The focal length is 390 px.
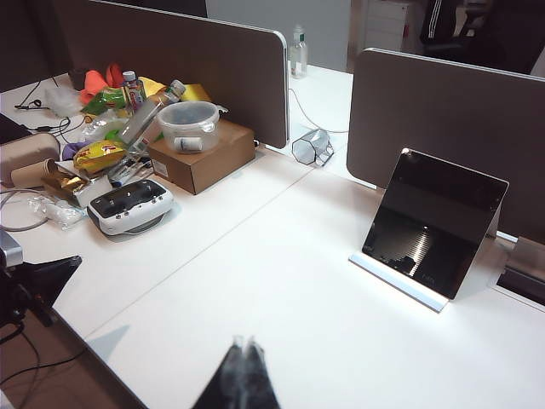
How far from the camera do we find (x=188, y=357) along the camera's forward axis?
0.638 meters

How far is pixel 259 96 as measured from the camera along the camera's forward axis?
1053 mm

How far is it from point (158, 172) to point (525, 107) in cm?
85.4

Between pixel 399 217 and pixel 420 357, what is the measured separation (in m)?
0.262

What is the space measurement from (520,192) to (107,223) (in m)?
0.829

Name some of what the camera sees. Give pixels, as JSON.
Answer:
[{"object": "mirror", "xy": [434, 225]}]

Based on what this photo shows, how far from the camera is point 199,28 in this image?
106.6cm

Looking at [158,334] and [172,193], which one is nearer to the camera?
[158,334]

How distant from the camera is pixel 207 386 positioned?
596mm

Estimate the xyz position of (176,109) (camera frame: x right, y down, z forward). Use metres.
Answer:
(-0.264, -0.245, 1.016)

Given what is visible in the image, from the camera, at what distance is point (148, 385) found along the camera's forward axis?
1.979 feet

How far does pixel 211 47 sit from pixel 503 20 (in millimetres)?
1883

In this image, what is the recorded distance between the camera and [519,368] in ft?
1.978

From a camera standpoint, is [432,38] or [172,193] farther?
[432,38]

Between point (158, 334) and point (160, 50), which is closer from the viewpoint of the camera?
point (158, 334)

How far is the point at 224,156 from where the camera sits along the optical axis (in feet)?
3.380

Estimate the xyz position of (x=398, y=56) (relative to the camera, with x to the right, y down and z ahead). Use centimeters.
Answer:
(23.8, -28.9, 76.6)

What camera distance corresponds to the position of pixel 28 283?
1.721 feet
